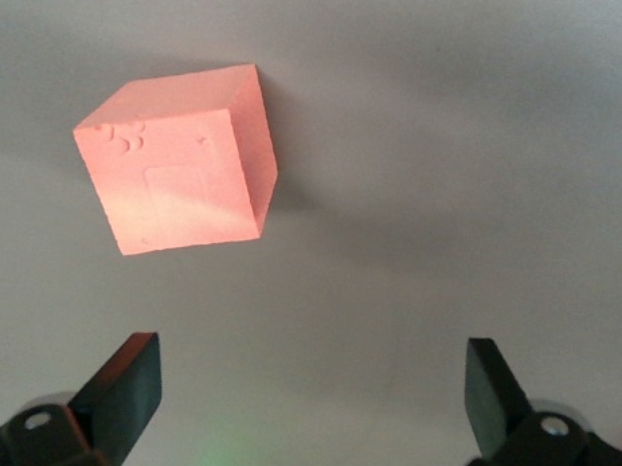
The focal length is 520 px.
The side offset from the fingertips to the lone orange block at pixel <182, 161> works out to 5.4 cm left.
Counting only the direction the gripper points, the lone orange block at pixel <182, 161> is ahead of the jaw tips by 4.5 cm.
Aiming the end effector at the lone orange block at pixel <182, 161> requires, in the camera image, a move up.
